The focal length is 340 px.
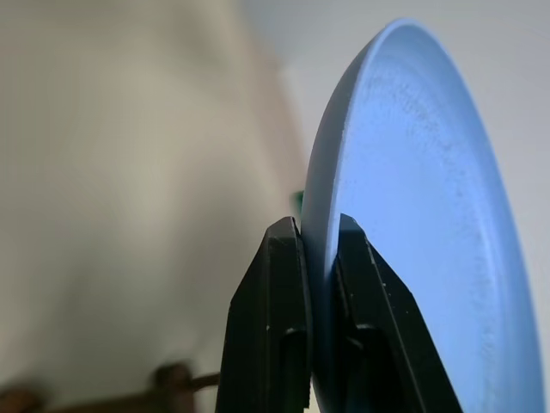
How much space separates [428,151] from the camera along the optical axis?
0.176m

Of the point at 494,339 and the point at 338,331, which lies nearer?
the point at 338,331

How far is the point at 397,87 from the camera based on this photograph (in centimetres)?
14.7

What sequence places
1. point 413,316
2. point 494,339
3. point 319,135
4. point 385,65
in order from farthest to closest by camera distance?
point 494,339, point 385,65, point 319,135, point 413,316

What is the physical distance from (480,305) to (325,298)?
0.172 meters

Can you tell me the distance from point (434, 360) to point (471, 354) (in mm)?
154

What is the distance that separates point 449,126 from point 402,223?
0.074 meters

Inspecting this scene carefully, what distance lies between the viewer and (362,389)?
0.200 feet

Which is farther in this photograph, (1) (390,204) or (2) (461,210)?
(2) (461,210)

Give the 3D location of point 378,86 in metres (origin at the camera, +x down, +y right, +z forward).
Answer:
(-0.048, 0.043, 0.136)

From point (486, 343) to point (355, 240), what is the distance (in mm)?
171

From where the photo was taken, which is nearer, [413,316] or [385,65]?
[413,316]

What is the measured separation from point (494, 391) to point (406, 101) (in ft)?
0.522

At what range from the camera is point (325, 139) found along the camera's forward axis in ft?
0.272

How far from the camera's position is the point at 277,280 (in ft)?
0.214

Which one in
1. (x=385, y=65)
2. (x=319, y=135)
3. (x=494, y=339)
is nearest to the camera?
(x=319, y=135)

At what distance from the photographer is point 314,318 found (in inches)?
2.71

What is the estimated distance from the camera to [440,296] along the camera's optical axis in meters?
0.170

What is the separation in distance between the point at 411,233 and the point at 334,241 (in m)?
0.099

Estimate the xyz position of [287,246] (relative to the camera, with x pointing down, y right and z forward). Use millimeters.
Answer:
(9, 4, 73)

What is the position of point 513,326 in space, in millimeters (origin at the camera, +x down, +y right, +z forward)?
(71, 144, 199)

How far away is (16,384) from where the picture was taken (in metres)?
0.153

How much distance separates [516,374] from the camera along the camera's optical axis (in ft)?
0.614
